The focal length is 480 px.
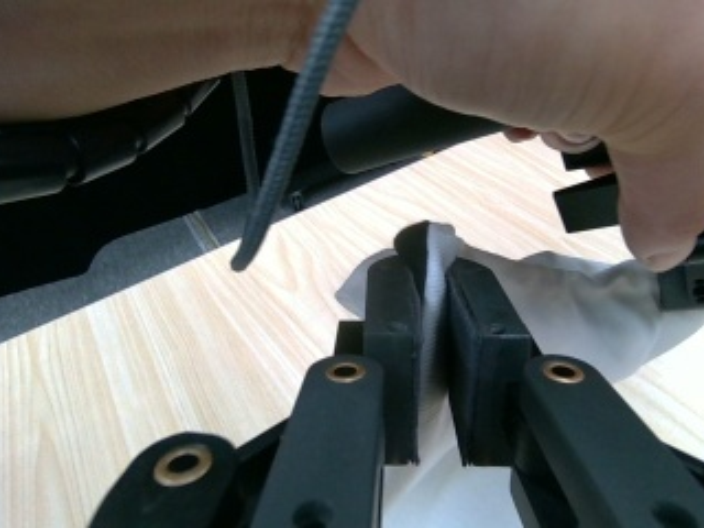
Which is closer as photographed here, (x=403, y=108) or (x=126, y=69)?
(x=126, y=69)

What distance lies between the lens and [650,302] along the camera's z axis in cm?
16.9

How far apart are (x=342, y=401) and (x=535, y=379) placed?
3.4 cm

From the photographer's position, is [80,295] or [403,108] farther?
[80,295]

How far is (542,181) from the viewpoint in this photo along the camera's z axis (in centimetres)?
41.8

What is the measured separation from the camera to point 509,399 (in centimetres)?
9.1

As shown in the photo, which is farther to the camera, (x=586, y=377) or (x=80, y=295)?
(x=80, y=295)

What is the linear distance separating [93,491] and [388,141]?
0.793ft

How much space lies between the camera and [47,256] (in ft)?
3.914

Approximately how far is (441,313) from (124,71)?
3.13 inches

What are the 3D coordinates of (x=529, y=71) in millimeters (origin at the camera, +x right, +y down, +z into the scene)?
(19, -21, 50)

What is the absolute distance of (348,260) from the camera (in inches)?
14.36

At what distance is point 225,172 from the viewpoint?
1.316 m

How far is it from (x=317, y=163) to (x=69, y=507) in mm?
1324

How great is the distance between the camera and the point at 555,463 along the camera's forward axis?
0.230 feet

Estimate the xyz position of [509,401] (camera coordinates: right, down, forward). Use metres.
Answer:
(0.030, 0.027, 0.091)

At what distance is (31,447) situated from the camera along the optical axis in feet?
0.912

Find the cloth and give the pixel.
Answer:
[575, 298]
